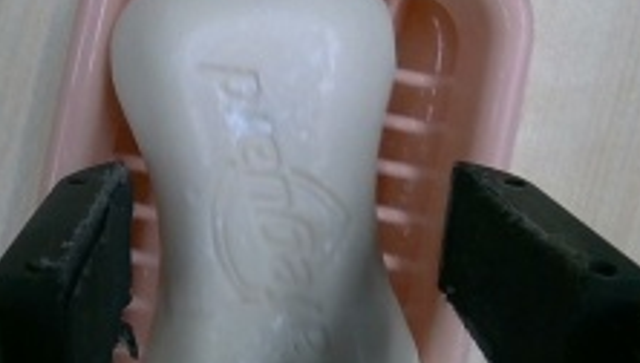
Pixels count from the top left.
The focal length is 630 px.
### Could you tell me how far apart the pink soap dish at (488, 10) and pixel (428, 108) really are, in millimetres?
It's about 23 mm.

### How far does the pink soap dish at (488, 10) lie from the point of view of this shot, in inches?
4.9 in, roughly.

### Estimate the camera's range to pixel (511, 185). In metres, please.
The depth is 0.096 m.

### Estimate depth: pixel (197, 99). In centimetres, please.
Roughly 9.9 cm from the viewpoint.

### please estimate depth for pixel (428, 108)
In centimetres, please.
It's roughly 13.5 cm from the lens.

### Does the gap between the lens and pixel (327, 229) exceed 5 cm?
Yes.

